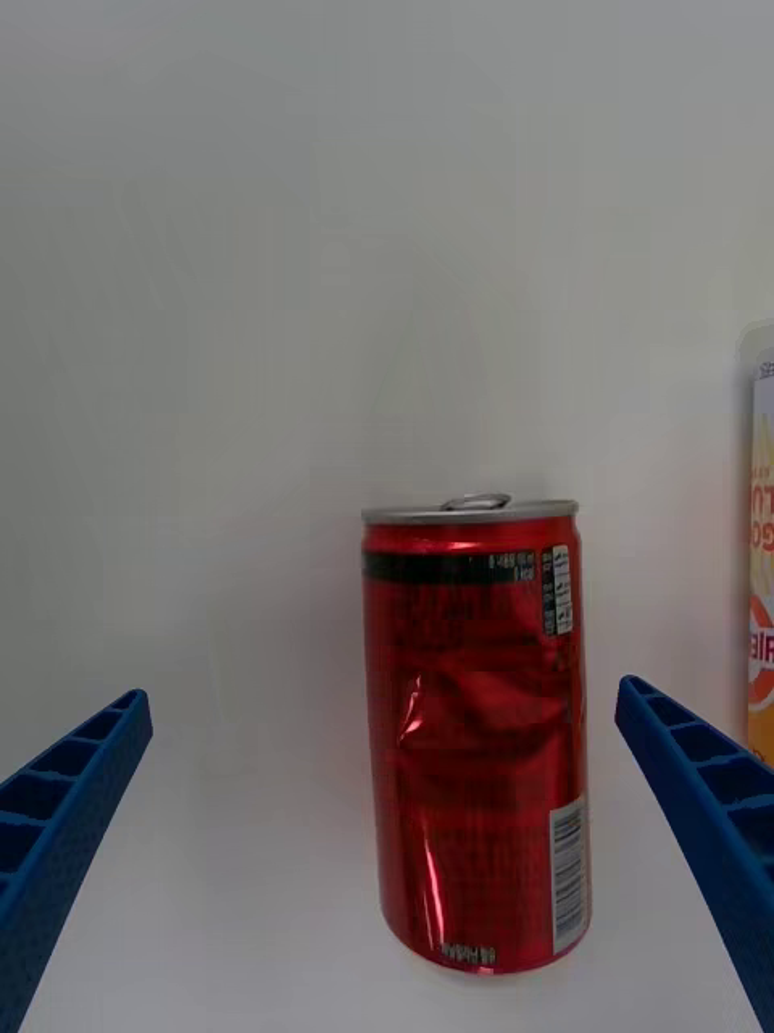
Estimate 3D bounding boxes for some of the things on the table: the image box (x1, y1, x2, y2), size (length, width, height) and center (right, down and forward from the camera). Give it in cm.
1. red soda can: [363, 494, 590, 973]; [9.8, 4.6, 5.5]; [1.8, 4.6, 15.6] cm

